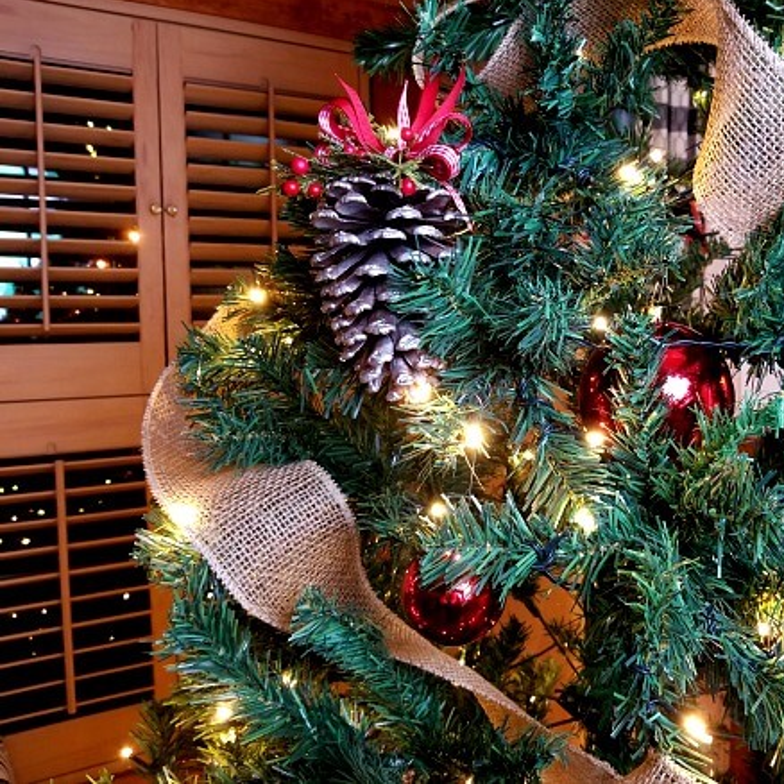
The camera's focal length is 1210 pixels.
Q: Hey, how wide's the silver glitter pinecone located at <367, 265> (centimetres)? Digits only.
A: 7
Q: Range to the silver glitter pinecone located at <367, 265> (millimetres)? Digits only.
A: 660
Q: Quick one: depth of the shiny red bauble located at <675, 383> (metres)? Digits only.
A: 0.68
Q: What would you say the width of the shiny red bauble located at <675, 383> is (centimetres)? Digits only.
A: 9
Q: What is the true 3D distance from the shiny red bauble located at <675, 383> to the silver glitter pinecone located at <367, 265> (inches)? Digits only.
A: 7
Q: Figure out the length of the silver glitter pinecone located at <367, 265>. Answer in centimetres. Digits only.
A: 12
